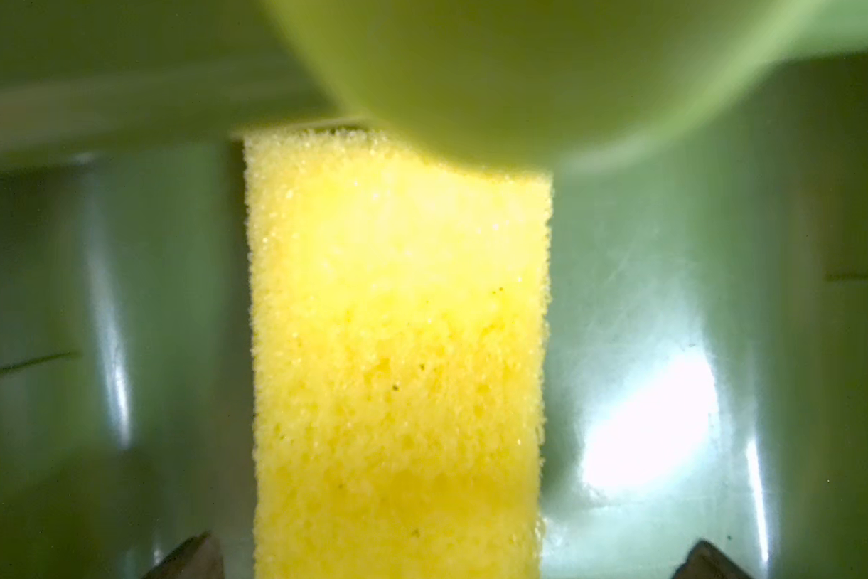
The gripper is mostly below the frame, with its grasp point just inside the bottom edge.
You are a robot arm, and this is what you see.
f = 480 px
Find the depth of the sponge at (394,395). Roughly is fine. Write numbers in words.
Answer:
Ten centimetres.
What horizontal-and-vertical displacement aligns the gripper with the sponge at (394,395)? Roughly is fine. Write numbers in words.
Answer:
Left one centimetre, then up two centimetres.
